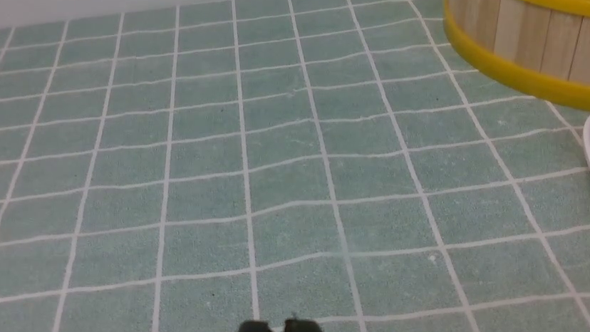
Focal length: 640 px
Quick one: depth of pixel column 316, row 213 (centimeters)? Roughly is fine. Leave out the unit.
34
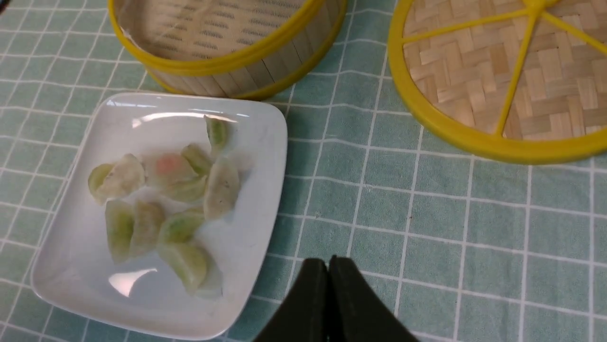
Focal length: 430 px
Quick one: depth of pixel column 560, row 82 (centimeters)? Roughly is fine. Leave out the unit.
37
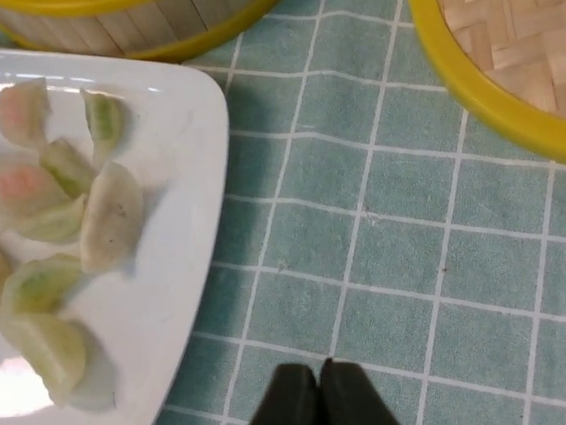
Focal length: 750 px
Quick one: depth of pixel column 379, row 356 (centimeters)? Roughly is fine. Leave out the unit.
37
